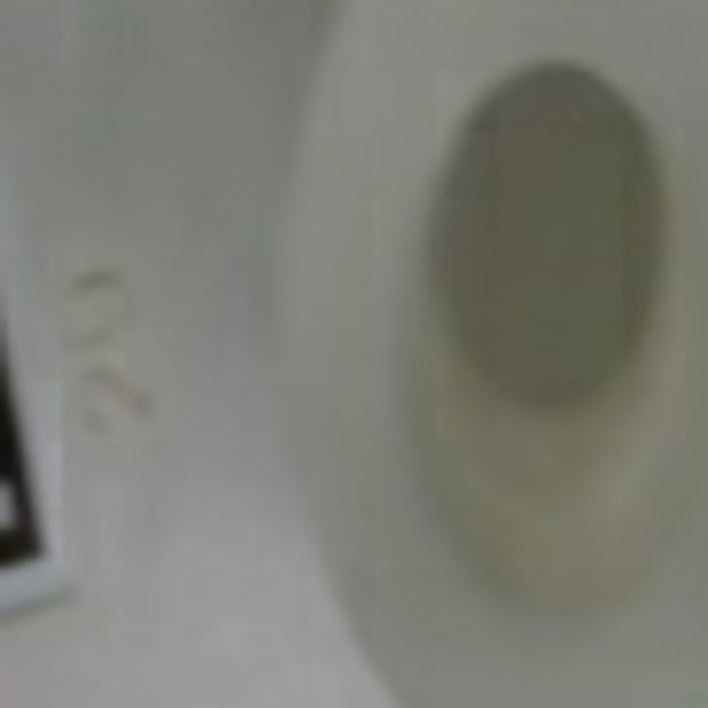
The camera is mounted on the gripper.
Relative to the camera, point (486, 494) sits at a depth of 110mm.
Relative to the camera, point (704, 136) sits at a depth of 94mm.
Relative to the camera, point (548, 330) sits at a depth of 123mm.
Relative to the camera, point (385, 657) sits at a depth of 102mm.
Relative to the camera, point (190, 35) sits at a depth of 123mm.
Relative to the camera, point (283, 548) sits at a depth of 130mm.
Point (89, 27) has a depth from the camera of 124mm.
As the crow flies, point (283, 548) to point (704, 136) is 54mm.
